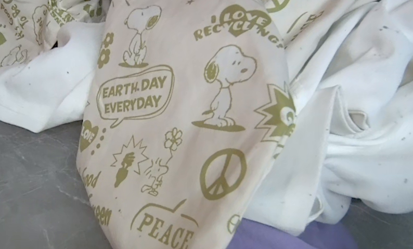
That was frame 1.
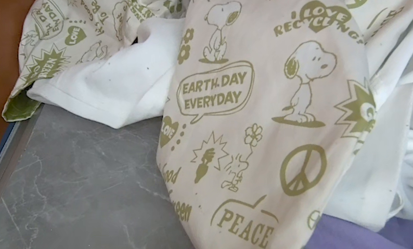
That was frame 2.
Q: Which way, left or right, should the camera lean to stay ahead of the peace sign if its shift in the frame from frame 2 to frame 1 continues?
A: left
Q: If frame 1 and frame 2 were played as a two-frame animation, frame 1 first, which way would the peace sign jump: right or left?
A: right
